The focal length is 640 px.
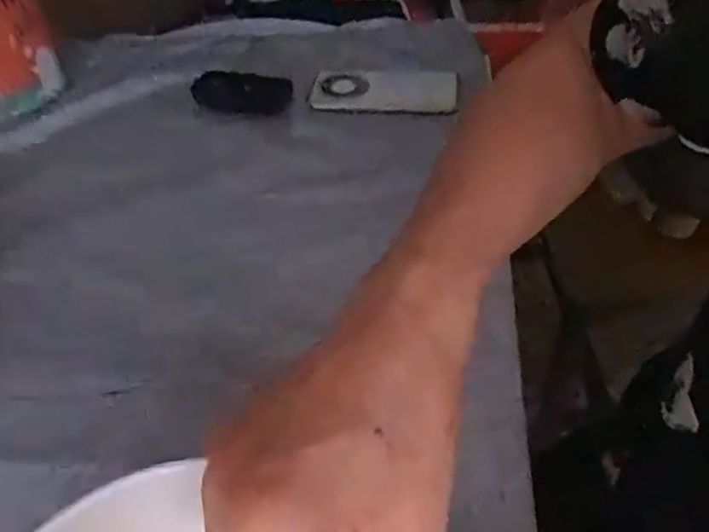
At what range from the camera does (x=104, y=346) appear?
48.9 centimetres

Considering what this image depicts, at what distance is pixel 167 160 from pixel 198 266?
0.155 m

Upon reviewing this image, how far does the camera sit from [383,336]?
8.32 inches

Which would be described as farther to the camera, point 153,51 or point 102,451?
point 153,51

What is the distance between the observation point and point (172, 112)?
2.220 ft

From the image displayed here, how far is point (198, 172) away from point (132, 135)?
0.362 feet

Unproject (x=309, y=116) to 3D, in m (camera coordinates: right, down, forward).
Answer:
(-0.048, -0.160, 0.681)

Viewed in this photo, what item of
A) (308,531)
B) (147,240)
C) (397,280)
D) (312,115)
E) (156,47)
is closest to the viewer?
(308,531)

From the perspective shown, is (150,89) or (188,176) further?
(150,89)

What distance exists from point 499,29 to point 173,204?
854 mm

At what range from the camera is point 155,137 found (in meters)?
0.672

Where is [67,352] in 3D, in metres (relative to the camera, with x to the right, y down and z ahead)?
(-0.220, 0.066, 0.488)

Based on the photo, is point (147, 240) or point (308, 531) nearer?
point (308, 531)

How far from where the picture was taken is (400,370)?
0.649 ft

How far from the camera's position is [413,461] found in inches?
7.67

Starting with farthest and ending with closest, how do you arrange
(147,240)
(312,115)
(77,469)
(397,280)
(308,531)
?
1. (312,115)
2. (147,240)
3. (77,469)
4. (397,280)
5. (308,531)

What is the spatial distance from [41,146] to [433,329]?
1.996ft

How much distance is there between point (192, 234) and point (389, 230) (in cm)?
17.5

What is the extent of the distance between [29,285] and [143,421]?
19.4cm

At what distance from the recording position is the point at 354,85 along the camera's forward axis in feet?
2.371

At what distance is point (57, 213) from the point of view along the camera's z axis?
58.9 cm

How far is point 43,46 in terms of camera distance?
703 mm

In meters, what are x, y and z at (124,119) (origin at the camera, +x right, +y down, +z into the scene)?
(-0.242, -0.154, 0.670)
